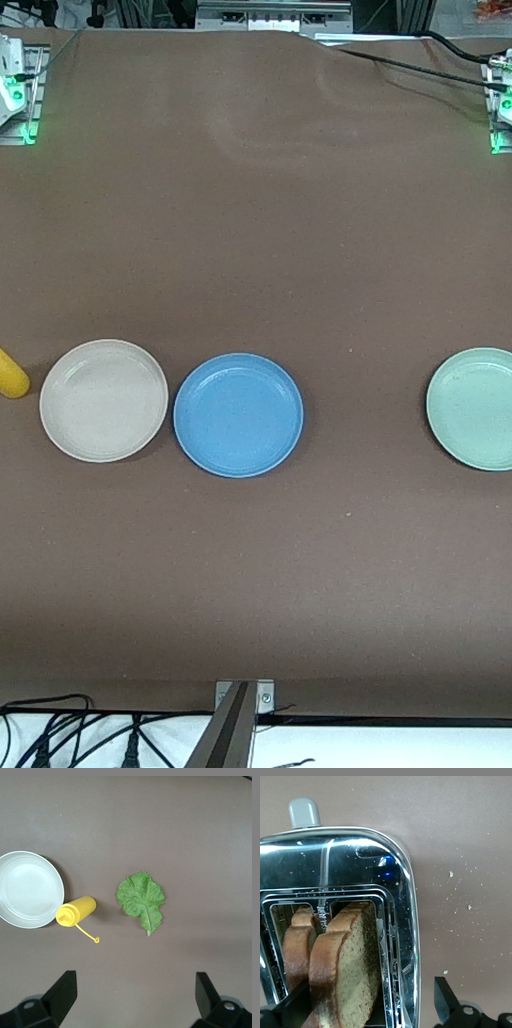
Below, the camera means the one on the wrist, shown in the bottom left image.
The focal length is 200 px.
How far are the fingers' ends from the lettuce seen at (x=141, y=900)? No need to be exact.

About 370 mm

